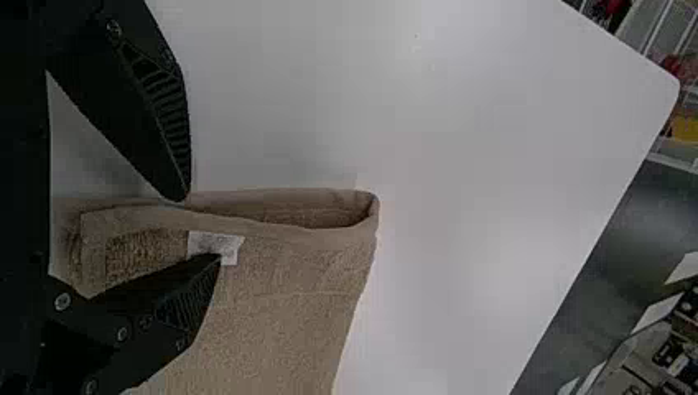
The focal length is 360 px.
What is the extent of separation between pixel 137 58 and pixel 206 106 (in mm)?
36

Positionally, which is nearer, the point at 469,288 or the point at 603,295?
the point at 469,288

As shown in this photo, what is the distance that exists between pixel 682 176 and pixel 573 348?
2.110m

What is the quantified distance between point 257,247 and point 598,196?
42.4cm

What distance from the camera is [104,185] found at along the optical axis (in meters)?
0.159

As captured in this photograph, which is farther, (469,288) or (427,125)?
(469,288)

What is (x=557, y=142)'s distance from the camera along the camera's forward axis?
32.6cm

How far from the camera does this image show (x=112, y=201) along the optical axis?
0.163 m

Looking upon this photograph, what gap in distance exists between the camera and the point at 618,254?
3.375 meters

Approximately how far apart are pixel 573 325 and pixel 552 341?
1.085ft

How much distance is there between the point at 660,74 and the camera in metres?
0.377

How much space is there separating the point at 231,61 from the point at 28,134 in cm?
8.6

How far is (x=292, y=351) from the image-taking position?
0.824 ft

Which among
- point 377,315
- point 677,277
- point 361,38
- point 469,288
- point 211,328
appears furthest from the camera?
point 677,277

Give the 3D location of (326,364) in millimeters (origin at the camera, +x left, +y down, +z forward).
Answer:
(17, 128, 269)

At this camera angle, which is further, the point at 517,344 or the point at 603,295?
the point at 603,295

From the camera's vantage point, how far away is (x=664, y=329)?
611.3 cm

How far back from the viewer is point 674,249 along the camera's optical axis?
445.7cm

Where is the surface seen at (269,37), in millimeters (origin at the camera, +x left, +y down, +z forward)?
(36, -72, 161)

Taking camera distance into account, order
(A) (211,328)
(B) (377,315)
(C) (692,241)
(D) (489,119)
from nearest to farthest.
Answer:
(A) (211,328)
(D) (489,119)
(B) (377,315)
(C) (692,241)

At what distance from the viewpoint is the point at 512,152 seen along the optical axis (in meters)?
0.296

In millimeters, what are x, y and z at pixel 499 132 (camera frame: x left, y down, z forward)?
(-117, -50, 277)

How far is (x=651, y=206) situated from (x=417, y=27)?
13.487ft
